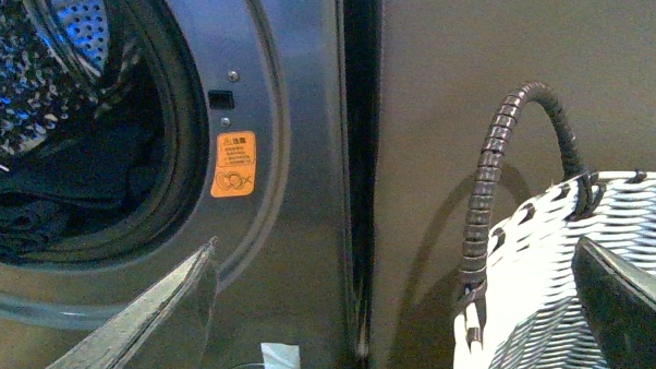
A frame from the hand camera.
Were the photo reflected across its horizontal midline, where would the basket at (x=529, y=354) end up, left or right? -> right
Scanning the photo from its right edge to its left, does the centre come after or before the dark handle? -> after
